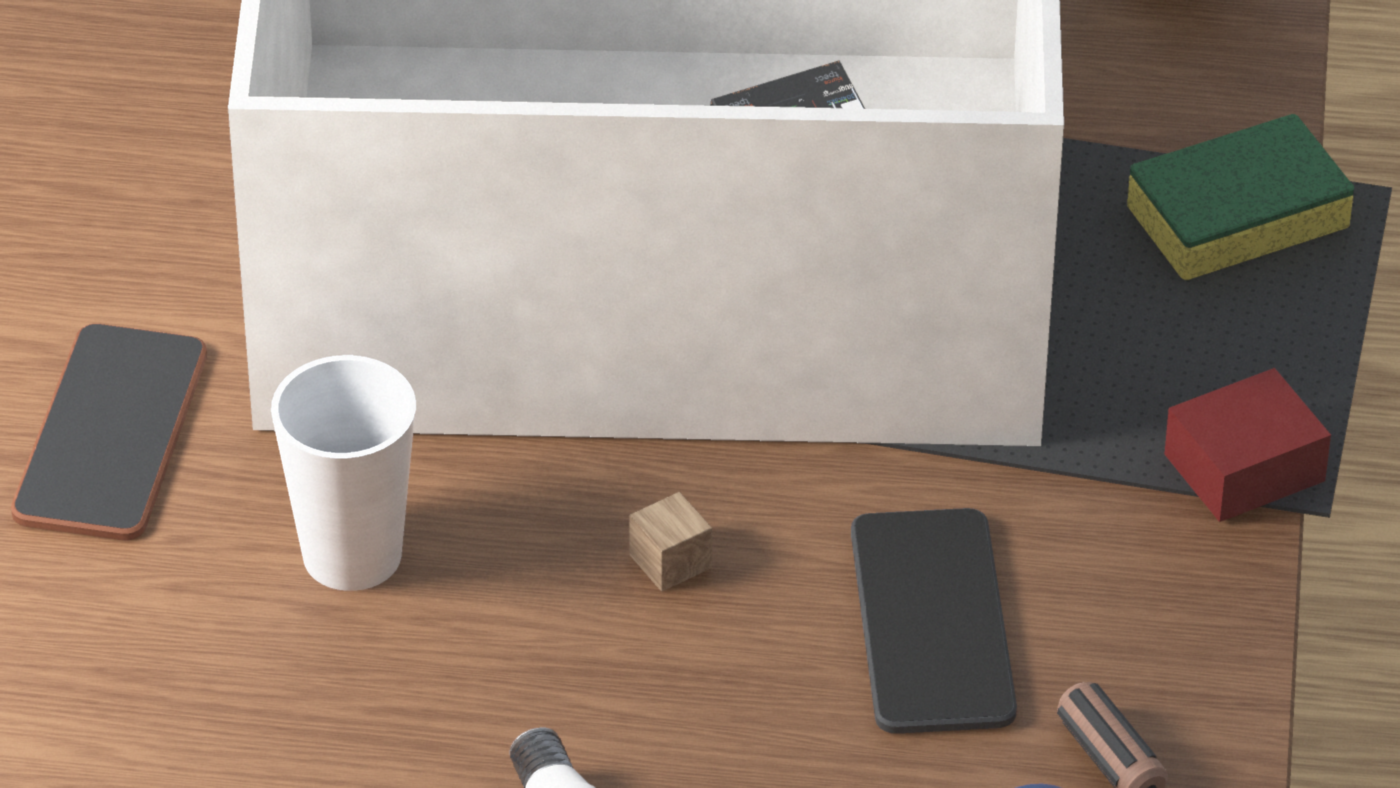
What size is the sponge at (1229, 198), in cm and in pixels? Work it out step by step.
Physical size ≈ 10.7 cm
Endpoints: (1143, 227), (1336, 164)
Apparent size = √((1336 - 1143)² + (227 - 164)²) = 203 px
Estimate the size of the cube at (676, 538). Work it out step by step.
Physical size ≈ 4.3 cm
Endpoints: (633, 559), (707, 524)
Apparent size = √((707 - 633)² + (559 - 524)²) = 82 px
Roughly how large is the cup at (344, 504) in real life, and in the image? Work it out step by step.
Physical size ≈ 11.8 cm
Endpoints: (344, 356), (344, 589)
Apparent size = 589 - 356 = 233 px
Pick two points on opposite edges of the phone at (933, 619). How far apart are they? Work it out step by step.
Physical size ≈ 6.9 cm
Endpoints: (863, 629), (1001, 611)
Apparent size = √((1001 - 863)² + (629 - 611)²) = 139 px
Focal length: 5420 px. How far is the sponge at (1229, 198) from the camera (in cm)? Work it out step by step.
Distance = focal length · physical size / apparent size = 5420 · 10.7 / 203 = 285.7 cm
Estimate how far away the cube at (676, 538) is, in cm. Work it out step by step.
Distance = focal length · physical size / apparent size = 5420 · 4.3 / 82 = 284.2 cm
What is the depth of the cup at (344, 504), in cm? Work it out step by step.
Distance = focal length · physical size / apparent size = 5420 · 11.8 / 233 = 274.5 cm
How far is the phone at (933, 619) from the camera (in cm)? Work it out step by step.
Distance = focal length · physical size / apparent size = 5420 · 6.9 / 139 = 269.1 cm
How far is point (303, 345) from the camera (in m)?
2.708
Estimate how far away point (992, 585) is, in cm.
267.1
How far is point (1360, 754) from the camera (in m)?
3.841
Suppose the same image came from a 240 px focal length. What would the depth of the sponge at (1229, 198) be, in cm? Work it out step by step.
Distance = focal length · physical size / apparent size = 240 · 10.7 / 203 = 12.7 cm
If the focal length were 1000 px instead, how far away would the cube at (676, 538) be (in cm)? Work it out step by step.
Distance = focal length · physical size / apparent size = 1000 · 4.3 / 82 = 52.4 cm
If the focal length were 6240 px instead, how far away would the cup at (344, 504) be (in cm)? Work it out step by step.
Distance = focal length · physical size / apparent size = 6240 · 11.8 / 233 = 316.0 cm
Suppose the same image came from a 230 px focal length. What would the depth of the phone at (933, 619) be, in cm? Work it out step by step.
Distance = focal length · physical size / apparent size = 230 · 6.9 / 139 = 11.4 cm
